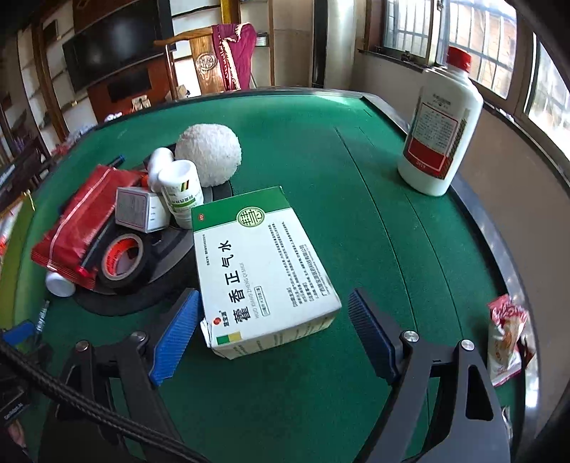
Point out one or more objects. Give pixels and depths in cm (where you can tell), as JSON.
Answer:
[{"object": "green-label bottle", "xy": [182, 192], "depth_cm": 16.2}, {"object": "fluffy white ball", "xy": [210, 152], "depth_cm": 18.7}, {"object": "small box", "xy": [136, 209], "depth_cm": 16.4}, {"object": "tall white bottle", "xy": [438, 135], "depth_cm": 15.9}, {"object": "snack bag", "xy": [505, 341]}, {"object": "green-and-white medicine box", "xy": [263, 264], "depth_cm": 11.9}]

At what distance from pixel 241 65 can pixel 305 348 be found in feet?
3.673

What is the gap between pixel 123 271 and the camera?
15.7 cm

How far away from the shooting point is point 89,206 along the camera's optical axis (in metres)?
0.166

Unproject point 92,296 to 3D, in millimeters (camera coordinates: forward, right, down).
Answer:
(147, -167, 57)

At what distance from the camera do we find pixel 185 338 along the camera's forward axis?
0.283ft

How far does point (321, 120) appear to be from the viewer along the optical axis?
1.100ft

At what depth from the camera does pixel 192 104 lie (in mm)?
438

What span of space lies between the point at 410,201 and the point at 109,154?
1.640 feet

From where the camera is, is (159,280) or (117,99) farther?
(117,99)

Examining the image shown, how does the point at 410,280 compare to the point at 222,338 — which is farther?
the point at 410,280

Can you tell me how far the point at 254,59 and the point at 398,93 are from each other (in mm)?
1150

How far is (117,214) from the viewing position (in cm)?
16.9

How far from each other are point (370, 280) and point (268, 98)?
0.440 metres

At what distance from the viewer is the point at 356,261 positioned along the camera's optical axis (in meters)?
0.165

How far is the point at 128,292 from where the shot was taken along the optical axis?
14.8cm

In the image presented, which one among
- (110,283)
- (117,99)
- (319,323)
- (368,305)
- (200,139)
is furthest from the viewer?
(117,99)

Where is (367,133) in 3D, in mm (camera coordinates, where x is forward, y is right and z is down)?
(306, 154, -164)
